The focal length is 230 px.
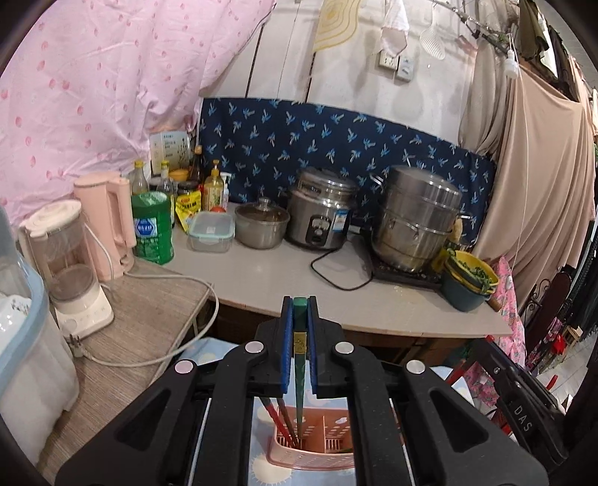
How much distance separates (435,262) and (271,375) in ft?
2.964

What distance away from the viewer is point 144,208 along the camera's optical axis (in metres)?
0.466

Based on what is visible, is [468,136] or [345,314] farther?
[468,136]

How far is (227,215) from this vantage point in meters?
0.780

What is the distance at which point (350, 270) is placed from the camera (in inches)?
29.51

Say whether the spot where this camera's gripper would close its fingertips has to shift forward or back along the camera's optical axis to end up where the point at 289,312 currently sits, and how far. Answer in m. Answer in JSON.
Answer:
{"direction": "back", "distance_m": 0.020}

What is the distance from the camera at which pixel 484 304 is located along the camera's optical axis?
696 millimetres

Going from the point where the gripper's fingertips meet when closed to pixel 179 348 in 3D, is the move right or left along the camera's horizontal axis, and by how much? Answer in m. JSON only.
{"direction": "left", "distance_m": 0.208}

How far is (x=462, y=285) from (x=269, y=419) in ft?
2.216

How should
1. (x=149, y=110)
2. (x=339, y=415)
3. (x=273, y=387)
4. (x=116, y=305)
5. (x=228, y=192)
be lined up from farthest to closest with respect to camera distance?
(x=228, y=192) → (x=149, y=110) → (x=116, y=305) → (x=339, y=415) → (x=273, y=387)

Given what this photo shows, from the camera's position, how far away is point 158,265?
1.704 feet

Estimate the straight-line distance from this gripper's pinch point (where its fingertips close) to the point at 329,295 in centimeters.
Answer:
50.3

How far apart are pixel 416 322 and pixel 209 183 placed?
86.1cm

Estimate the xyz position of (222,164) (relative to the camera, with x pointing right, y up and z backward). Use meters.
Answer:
(-0.364, 0.368, -1.000)

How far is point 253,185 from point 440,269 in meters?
0.891

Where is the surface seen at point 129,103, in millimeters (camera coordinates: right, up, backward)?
(-509, 415, -451)

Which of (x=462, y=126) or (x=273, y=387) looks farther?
(x=462, y=126)

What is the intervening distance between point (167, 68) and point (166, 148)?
325 mm

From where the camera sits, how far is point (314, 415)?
23.6 centimetres

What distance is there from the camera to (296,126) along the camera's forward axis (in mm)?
873

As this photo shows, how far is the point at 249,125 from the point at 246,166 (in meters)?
0.195

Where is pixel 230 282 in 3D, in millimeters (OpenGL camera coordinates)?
(-182, -106, -576)

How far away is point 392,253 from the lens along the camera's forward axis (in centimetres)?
70.7

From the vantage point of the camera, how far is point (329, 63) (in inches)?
32.29

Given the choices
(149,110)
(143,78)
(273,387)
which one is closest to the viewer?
(273,387)

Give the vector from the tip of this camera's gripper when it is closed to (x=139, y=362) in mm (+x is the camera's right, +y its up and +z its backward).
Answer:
(-272, -170, -151)

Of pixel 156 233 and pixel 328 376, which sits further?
pixel 156 233
